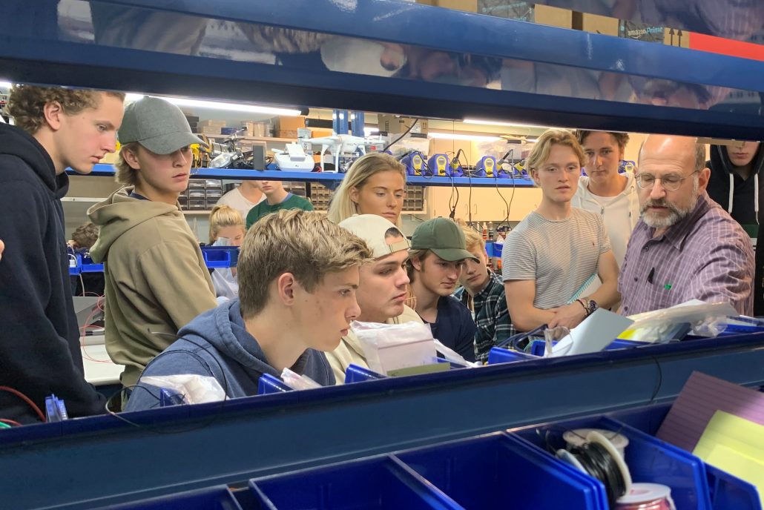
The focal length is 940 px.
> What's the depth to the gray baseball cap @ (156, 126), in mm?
About 2202 mm.
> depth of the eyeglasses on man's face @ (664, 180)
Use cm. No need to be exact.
About 220 cm.
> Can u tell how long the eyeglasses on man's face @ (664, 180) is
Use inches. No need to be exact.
About 6 in.
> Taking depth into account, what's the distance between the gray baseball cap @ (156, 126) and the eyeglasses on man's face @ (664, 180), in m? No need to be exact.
About 1.19 m.
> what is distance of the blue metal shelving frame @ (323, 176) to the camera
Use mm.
About 4224 mm.
